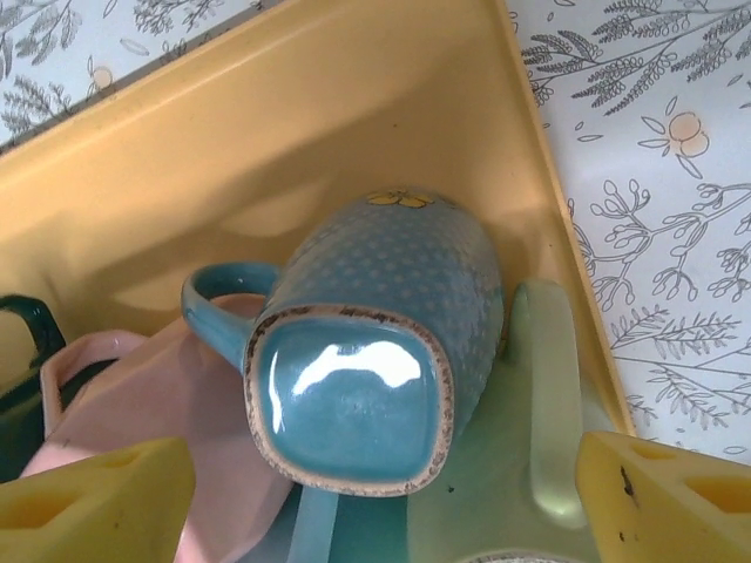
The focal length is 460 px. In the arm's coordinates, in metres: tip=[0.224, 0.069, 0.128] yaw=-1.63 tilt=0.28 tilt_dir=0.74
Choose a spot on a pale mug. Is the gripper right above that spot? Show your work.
Pale mug: at (542, 411)
Where the gripper would land: (392, 430)
Gap right in the picture ≈ 0.037 m
Gap up in the picture ≈ -0.011 m (measured parallel to the ground, though from here the point appears above the landing spot)
Picture right, in the arm's axes = (cos(yaw), sin(yaw)) = (cos(-1.63), sin(-1.63)) = (-0.059, -0.998)
Picture up, in the arm's axes = (-sin(yaw), cos(yaw)) = (0.998, -0.059)
Move = gap right × picture right + gap up × picture up = 0.037 × (-0.059, -0.998) + (-0.011) × (0.998, -0.059) = (-0.013, -0.036) m
Target = tip + move = (0.224, 0.069) + (-0.013, -0.036) = (0.211, 0.033) m
Distance to move = √((-0.013)² + (-0.036)²) = 0.038 m
Lined up (within 0.02 m)? 0.038 ≥ 0.02, so no
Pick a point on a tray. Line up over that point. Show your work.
Tray: at (235, 141)
Where the gripper would land: (392, 430)
Gap right in the picture ≈ -0.085 m
Gap up in the picture ≈ 0.068 m
Picture right, in the arm's axes = (cos(yaw), sin(yaw)) = (cos(-1.63), sin(-1.63)) = (-0.059, -0.998)
Picture up, in the arm's axes = (-sin(yaw), cos(yaw)) = (0.998, -0.059)
Move = gap right × picture right + gap up × picture up = -0.085 × (-0.059, -0.998) + 0.068 × (0.998, -0.059) = (0.073, 0.081) m
Target = tip + move = (0.224, 0.069) + (0.073, 0.081) = (0.297, 0.150) m
Distance to move = √(0.073² + 0.081²) = 0.109 m
Lined up already (within 0.02 m)? 0.109 ≥ 0.02, so no
